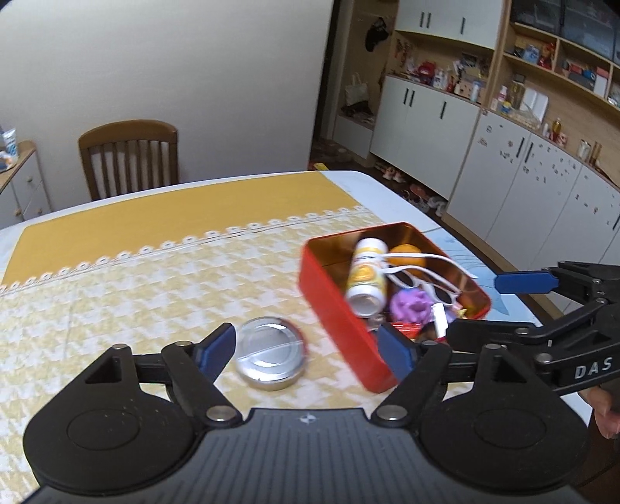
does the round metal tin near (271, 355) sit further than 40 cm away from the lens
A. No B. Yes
A.

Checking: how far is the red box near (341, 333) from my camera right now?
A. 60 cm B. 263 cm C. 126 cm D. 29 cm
D.

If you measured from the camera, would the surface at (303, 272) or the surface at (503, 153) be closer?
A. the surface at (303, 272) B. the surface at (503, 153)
A.

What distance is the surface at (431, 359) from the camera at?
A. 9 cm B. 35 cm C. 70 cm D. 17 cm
A.

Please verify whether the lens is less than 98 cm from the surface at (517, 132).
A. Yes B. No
B.

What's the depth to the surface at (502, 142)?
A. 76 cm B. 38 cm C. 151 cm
C.

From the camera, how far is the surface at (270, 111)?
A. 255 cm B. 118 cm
B.

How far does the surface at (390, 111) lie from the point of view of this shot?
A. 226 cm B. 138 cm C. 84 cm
A.

